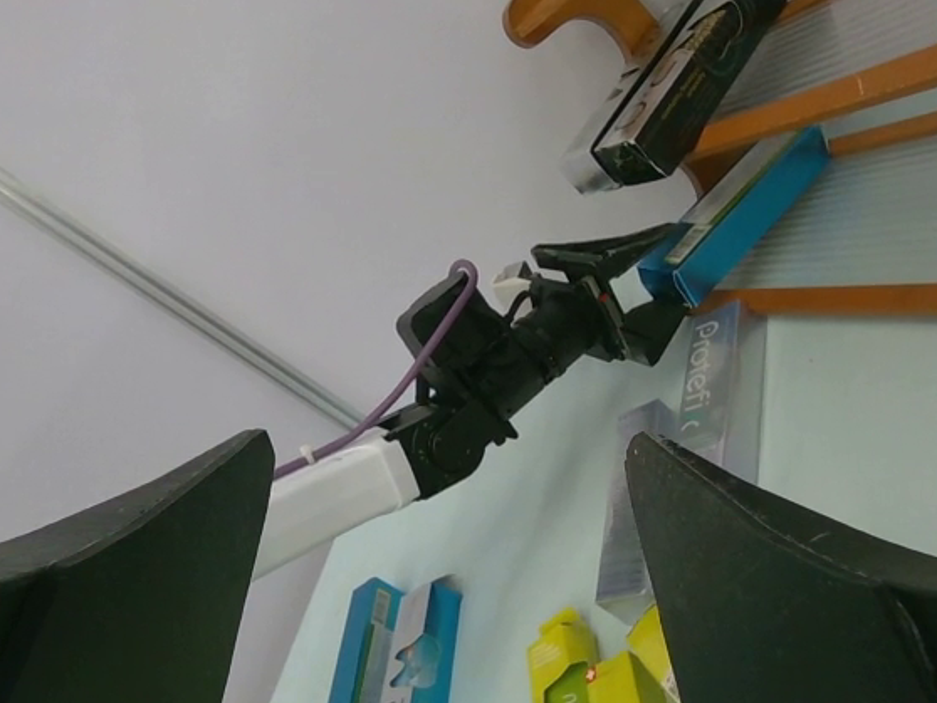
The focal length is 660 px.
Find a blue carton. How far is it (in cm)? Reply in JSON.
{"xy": [783, 166], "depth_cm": 56.2}
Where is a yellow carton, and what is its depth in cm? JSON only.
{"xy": [563, 655], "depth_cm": 45.6}
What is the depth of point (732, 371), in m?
0.473
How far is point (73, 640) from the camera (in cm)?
7.3
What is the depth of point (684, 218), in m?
0.593
